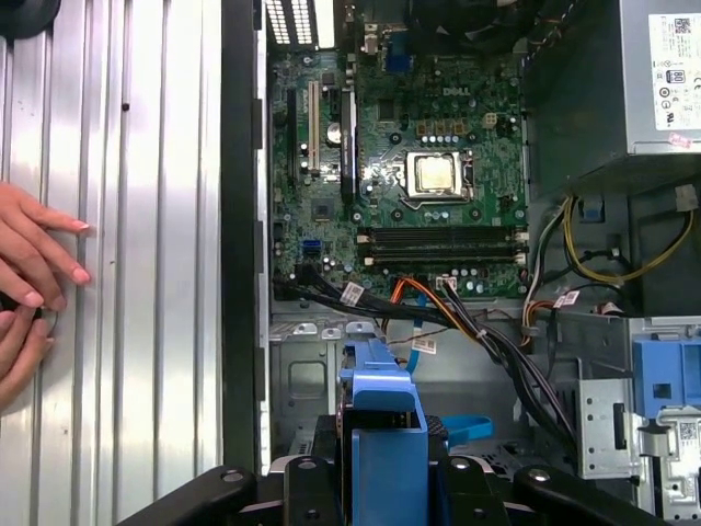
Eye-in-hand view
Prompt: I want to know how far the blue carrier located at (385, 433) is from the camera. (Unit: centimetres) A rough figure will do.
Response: 12 cm

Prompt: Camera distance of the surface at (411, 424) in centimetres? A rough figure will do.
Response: 13 cm

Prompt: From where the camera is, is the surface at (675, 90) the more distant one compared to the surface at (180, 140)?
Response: no

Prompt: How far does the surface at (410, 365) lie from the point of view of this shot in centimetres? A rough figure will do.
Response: 37 cm

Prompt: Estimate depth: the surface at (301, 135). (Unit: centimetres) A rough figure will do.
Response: 42 cm

